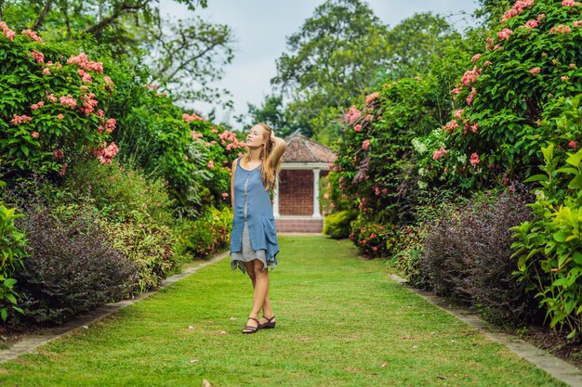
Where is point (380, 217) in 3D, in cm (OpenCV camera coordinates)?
(214, 58, 1706)

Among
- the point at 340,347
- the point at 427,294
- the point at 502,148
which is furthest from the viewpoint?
the point at 427,294

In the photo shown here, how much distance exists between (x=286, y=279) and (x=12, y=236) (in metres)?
6.84

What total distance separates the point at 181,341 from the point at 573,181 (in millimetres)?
3473

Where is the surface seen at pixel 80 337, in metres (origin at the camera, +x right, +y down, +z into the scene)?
(-1.84, 1.26, 6.26)

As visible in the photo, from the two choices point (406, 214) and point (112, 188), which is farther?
point (406, 214)

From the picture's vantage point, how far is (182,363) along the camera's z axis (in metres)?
5.30

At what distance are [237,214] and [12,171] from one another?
13.2 feet

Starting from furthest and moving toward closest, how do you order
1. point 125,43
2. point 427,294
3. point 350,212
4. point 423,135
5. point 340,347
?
point 350,212 > point 125,43 > point 423,135 > point 427,294 > point 340,347

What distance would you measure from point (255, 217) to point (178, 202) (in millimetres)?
10784

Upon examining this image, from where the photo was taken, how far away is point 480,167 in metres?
9.66

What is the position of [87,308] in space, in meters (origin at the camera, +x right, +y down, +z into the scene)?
(-2.00, 1.14, 7.06)

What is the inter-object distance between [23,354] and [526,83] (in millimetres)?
5955

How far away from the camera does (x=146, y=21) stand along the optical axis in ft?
64.3

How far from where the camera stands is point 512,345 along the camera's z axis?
5828 millimetres

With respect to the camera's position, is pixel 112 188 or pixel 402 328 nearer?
pixel 402 328

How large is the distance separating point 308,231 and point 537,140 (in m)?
27.7

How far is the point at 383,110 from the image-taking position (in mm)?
17016

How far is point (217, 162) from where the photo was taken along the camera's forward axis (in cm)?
2114

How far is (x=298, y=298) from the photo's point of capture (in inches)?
373

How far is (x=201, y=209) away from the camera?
63.2 ft

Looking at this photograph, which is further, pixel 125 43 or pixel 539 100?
pixel 125 43

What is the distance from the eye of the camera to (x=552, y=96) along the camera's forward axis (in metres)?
7.92
